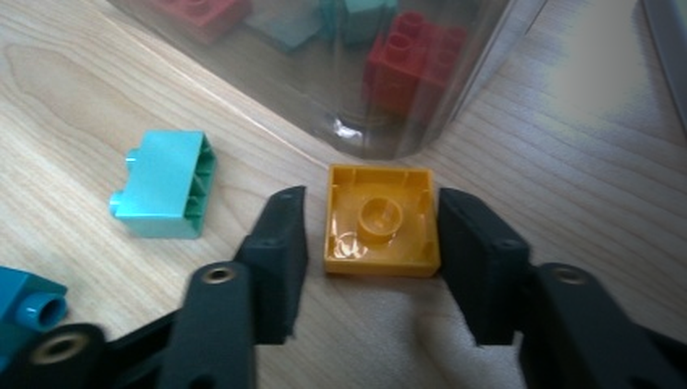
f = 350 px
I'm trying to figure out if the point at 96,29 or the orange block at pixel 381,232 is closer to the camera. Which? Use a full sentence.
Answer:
Between the orange block at pixel 381,232 and the point at 96,29, the nearer to the camera turns out to be the orange block at pixel 381,232.
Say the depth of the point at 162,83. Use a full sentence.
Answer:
In this image, the depth of the point at 162,83 is roughly 14.5 cm.
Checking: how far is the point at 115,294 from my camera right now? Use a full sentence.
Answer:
The image puts the point at 115,294 at a depth of 10.3 cm.
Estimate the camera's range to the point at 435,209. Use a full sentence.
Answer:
Looking through the camera, the point at 435,209 is about 10.0 cm away.
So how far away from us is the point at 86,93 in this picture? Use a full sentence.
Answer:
The z-distance from the camera to the point at 86,93 is 14.2 cm.
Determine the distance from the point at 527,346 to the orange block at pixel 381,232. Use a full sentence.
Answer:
The distance from the point at 527,346 to the orange block at pixel 381,232 is 3.8 cm.
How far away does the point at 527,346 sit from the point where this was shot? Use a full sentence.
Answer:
The point at 527,346 sits 6.6 cm from the camera.
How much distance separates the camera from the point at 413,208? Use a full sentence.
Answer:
Relative to the camera, the point at 413,208 sits at a depth of 9.7 cm.
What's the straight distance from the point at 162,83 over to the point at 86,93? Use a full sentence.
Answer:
Measured point to point, the point at 162,83 and the point at 86,93 are 3.0 cm apart.
